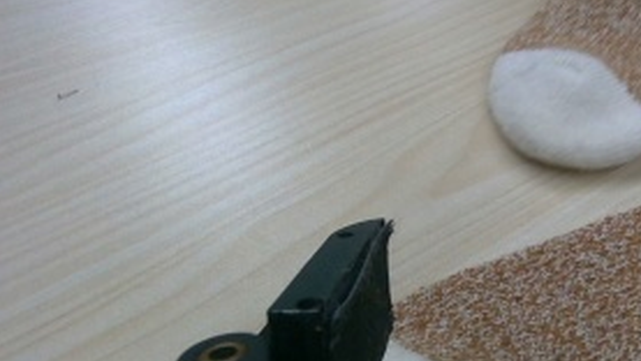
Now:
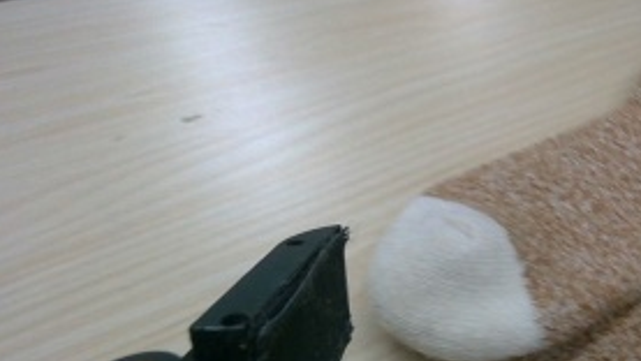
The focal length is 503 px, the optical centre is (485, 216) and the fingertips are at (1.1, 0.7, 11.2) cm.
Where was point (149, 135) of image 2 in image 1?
[17, 116]
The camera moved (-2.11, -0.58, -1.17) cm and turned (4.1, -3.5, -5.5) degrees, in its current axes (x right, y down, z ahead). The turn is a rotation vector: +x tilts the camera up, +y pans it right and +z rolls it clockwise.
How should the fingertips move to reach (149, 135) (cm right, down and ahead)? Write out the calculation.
Match in image 1: (17, 116)
Lens distortion: small
Without the rotation = (17, 116) rotated by (-4.1, 3.5, 5.5) degrees = (86, 117)
Disparity in x = 86 − 149 = -63 px
Pixels from centre = 86 − 485 = -399 px
Depth = (focal length × move right − pixels from centre × move ahead) / disparity = (503 × (-2.11) − (-399) × (-1.17)) / (-63) = (-1061.33 − 466.83) / (-63) = -1528.16 / (-63) = 24.3 cm
Right of the camera ≈ -16.5 cm
Down from the camera ≈ -4.0 cm
Offset = (right, down, depth) − fingertips = (-16.5, -4.0, 24.3) − (1.1, 0.7, 11.2) = (-17.6, -4.7, 13.1) cm
If I closed now, would that point be between the fingertips? no
